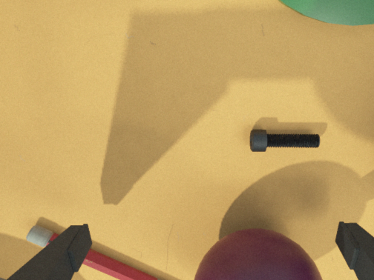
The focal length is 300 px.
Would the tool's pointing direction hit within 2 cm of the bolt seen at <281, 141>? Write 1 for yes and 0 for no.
0
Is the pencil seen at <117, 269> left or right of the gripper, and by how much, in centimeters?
Left by 4.9 cm
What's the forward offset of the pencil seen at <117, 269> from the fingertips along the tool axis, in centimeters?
0.9 cm
